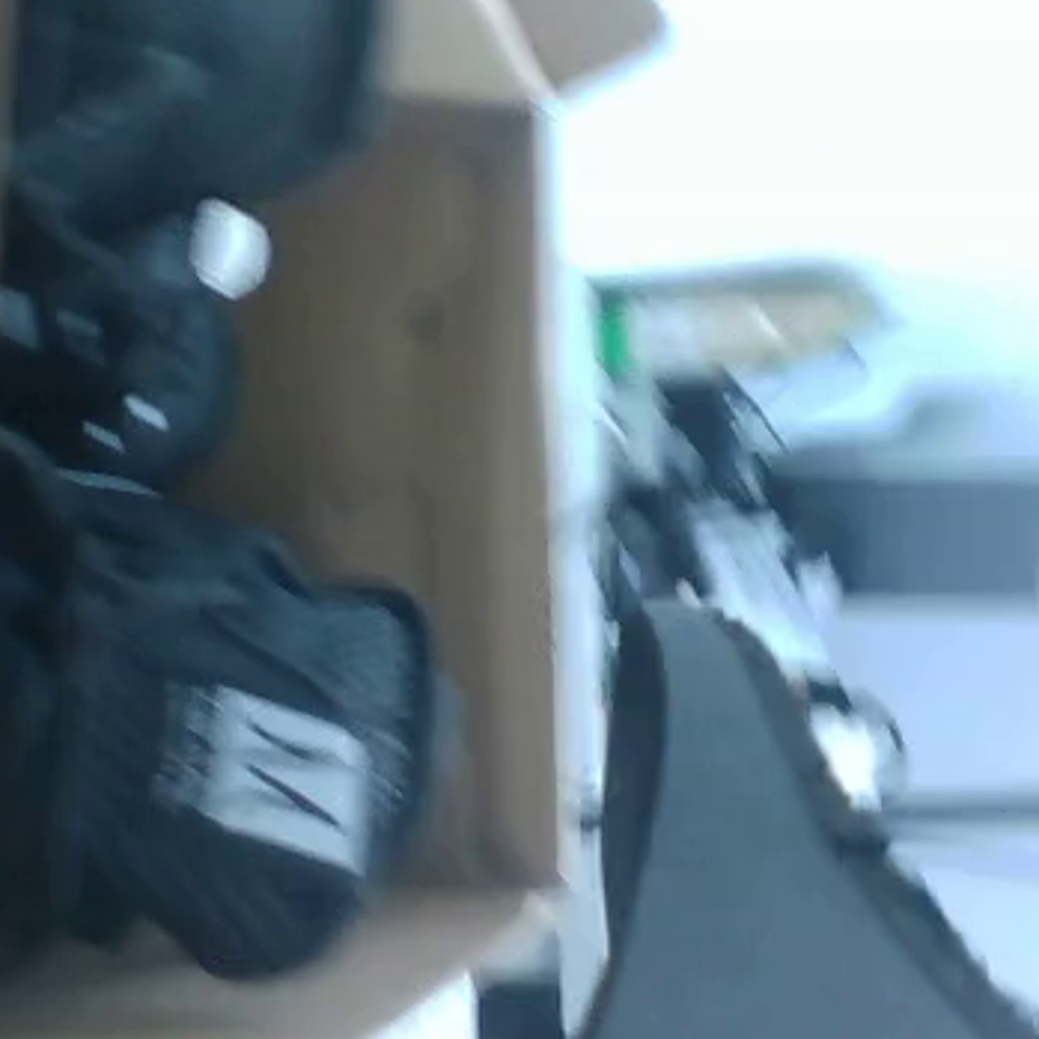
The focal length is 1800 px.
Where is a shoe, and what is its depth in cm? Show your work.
Location: (192, 52)
Edge pixels: (18, 37), (374, 59)
Size in pixels = √((374 − 18)² + (59 − 37)²) = 357 px
Real size ≈ 6.3 cm
Distance from the camera = focal length × real size ÷ size in pixels = 1800 × 6.3 ÷ 357 = 31.8 cm
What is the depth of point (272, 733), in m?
0.31
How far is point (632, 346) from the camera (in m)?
1.67
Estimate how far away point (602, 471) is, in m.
1.50
